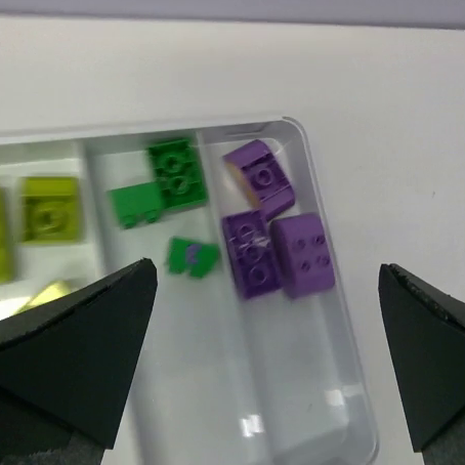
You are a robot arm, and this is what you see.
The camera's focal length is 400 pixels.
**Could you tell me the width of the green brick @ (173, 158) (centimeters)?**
3.3 cm

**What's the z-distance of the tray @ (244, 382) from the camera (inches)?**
11.9 in

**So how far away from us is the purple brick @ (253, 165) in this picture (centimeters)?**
31.5 cm

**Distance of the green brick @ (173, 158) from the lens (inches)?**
11.5 in

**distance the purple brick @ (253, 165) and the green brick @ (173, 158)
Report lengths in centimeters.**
6.1 cm

